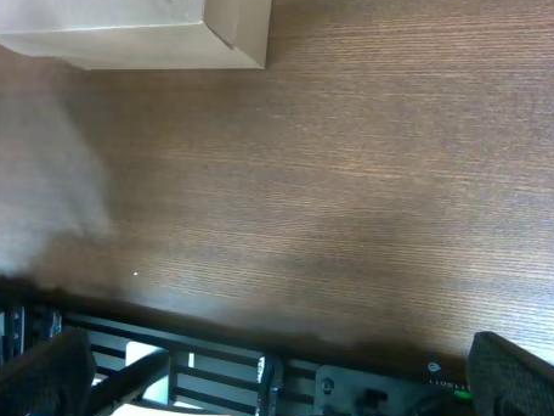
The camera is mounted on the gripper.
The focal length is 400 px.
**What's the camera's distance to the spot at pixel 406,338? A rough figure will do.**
~30cm

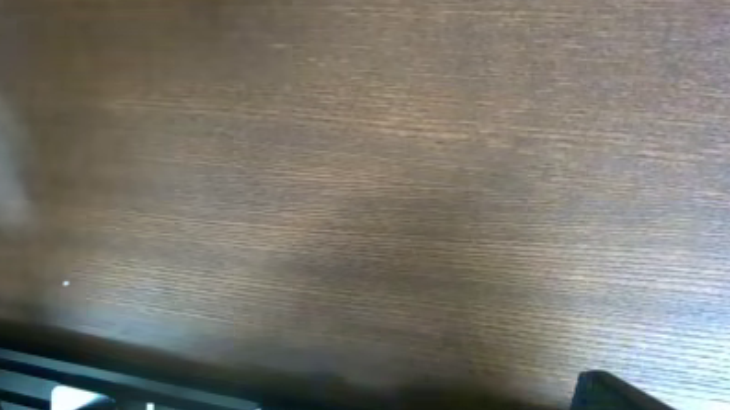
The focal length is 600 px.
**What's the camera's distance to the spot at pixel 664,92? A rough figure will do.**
~28cm

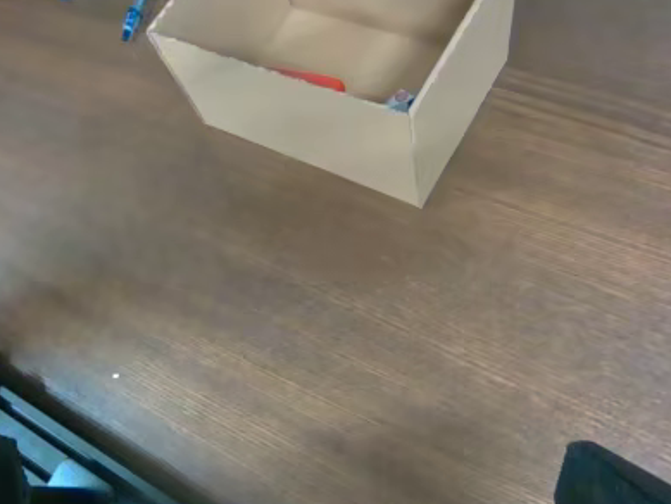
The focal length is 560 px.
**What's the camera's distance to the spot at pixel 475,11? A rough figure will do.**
~31cm

